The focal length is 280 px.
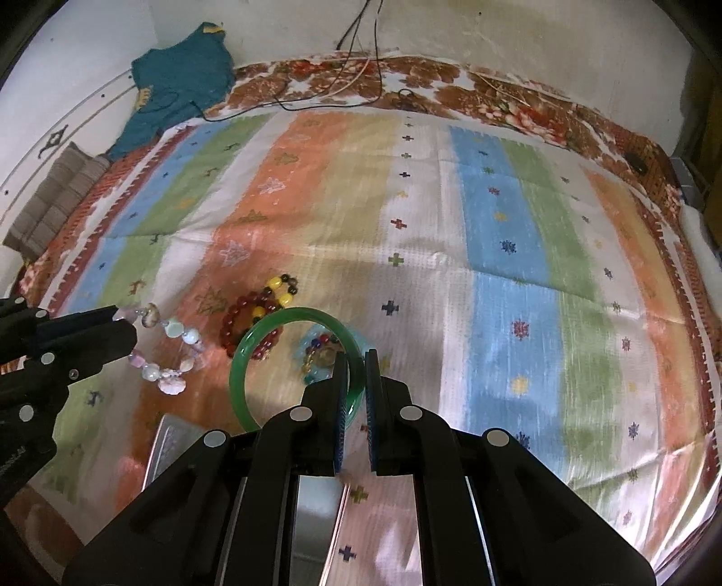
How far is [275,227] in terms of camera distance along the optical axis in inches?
12.84

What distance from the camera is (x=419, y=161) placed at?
0.401 m

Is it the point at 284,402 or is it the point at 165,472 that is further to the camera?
the point at 284,402

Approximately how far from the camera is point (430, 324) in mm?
257

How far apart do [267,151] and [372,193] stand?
8.77 inches

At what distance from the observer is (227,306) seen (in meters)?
0.274

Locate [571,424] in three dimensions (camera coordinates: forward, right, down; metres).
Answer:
(0.198, 0.216, 0.132)

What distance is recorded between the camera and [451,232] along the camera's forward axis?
31.9cm

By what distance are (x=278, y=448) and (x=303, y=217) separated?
1.018 feet

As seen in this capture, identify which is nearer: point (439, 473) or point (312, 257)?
point (439, 473)

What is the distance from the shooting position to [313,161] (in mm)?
400

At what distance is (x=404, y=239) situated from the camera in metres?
0.309

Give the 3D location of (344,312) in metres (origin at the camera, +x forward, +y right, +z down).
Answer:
(0.269, -0.014, 0.017)

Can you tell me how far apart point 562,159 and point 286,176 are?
1.930ft

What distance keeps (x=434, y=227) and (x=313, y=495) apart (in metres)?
0.310

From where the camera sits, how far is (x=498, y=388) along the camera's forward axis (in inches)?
8.87

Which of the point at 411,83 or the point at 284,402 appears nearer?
the point at 284,402

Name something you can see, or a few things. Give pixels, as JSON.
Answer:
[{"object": "green jade bangle", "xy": [289, 320]}]
